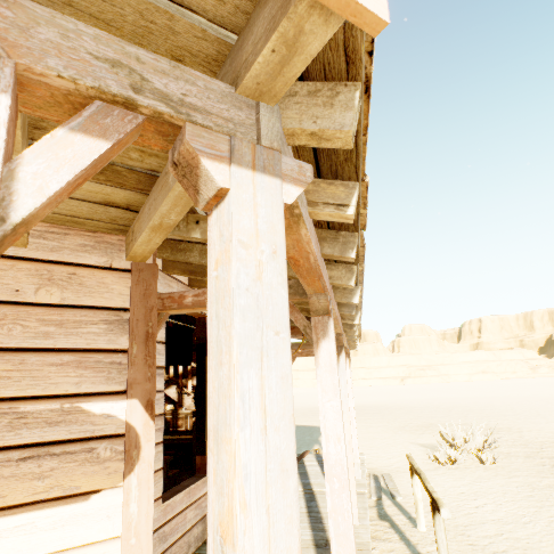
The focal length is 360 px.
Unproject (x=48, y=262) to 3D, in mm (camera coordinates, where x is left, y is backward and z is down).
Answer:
(1395, -2216, -79)

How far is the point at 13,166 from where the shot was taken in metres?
0.78

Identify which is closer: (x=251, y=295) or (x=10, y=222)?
(x=10, y=222)

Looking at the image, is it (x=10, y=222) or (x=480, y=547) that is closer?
(x=10, y=222)

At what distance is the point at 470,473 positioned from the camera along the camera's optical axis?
8.61 m

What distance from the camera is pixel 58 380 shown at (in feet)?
6.80

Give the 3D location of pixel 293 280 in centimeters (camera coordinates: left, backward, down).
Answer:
(-14, -316, 5)

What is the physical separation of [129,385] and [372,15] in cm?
220

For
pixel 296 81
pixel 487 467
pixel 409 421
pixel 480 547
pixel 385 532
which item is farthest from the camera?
pixel 409 421

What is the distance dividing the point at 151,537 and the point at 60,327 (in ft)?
4.45

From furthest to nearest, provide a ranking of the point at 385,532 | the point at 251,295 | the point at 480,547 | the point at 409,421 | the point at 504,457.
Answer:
the point at 409,421 → the point at 504,457 → the point at 385,532 → the point at 480,547 → the point at 251,295

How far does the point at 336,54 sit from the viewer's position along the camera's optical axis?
1.15 meters

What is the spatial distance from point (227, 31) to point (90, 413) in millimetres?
2061

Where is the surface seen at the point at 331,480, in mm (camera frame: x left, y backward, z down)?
(-405, -2670, 1540)

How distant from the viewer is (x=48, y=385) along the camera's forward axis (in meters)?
2.04

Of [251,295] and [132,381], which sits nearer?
[251,295]

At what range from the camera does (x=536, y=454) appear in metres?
10.3

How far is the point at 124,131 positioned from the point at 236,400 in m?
0.73

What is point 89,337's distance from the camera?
2220mm

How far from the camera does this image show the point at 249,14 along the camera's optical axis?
3.59ft

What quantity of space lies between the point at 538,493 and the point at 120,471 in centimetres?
841

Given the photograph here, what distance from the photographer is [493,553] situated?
4711 mm

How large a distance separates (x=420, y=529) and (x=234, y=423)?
635 centimetres
